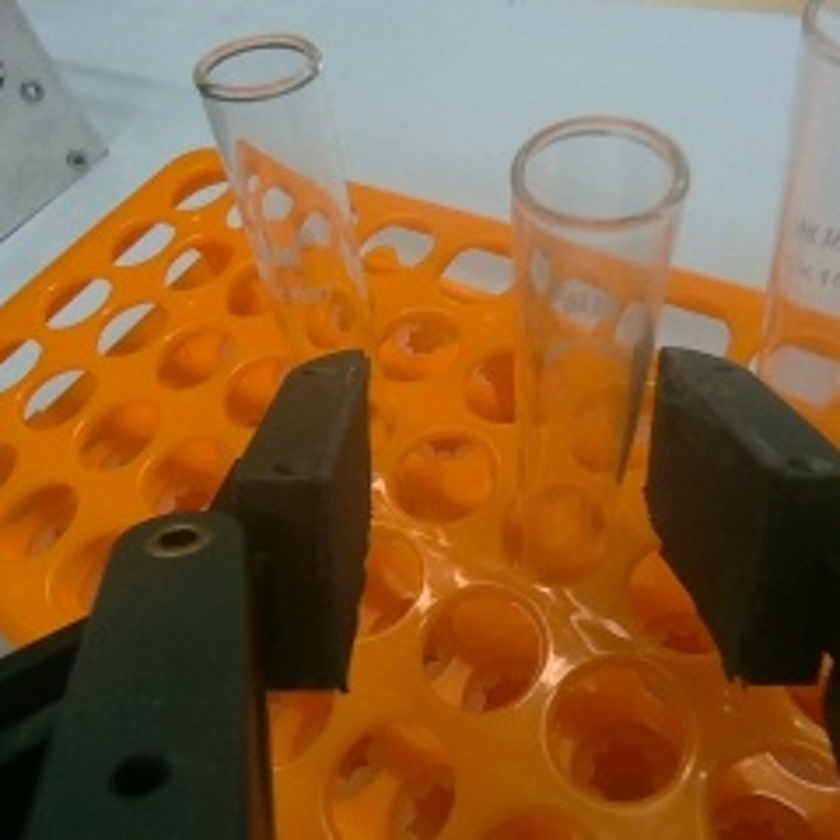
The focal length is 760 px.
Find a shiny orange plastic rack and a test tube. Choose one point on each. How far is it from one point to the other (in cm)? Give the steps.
Shiny orange plastic rack: pixel (544, 719), depth ≈ 10.4 cm
Test tube: pixel (260, 85), depth ≈ 8.7 cm
Gap across the image ≈ 8.7 cm
Depth gap = 10.4 - 8.7 = 1.7 cm
Distance = √(gap across the image² + depth gap²) = √(8.7² + 1.7²) = 8.9 cm
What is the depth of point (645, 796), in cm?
9.9
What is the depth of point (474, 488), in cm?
13.1
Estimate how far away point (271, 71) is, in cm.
9.3
